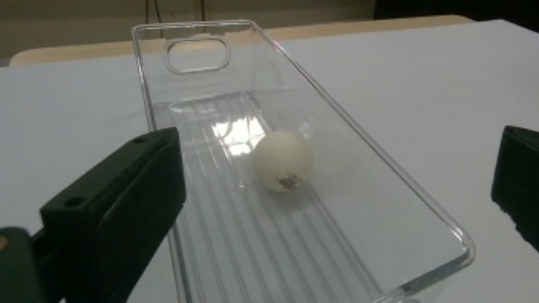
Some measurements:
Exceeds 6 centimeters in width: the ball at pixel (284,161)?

No.

